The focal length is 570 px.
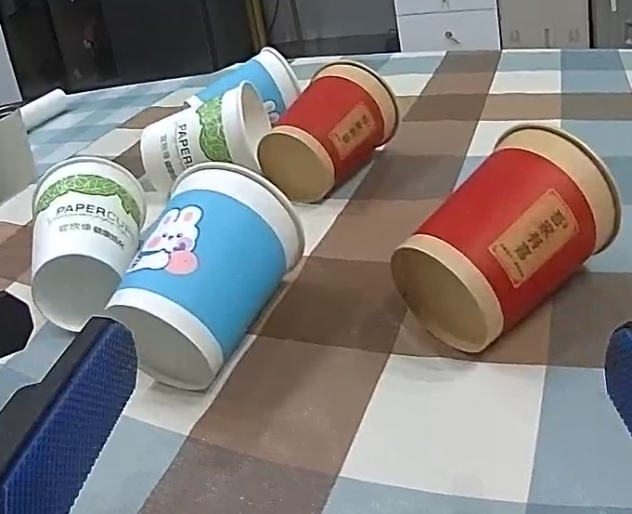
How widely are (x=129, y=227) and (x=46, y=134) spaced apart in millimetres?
811

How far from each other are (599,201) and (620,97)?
27.0 cm

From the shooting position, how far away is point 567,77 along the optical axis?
47.5cm

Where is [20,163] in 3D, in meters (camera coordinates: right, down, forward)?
(-0.364, -0.101, 0.625)

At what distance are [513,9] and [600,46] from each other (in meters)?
0.310

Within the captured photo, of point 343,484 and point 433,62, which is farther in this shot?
point 433,62

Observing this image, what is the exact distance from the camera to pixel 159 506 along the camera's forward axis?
194 millimetres

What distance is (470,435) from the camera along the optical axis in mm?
196

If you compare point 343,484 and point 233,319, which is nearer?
point 343,484

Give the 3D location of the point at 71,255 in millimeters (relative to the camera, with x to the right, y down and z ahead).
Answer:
(-119, 2, 260)

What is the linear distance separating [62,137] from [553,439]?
0.956m

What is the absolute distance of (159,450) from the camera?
0.218 m

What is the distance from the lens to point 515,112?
0.432m

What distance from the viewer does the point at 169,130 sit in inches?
15.09

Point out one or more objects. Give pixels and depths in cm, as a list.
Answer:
- toppled red cup (506,239): 20.5 cm

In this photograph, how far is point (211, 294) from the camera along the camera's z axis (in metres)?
0.226

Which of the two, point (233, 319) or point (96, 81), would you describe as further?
point (96, 81)

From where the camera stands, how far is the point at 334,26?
2255 millimetres
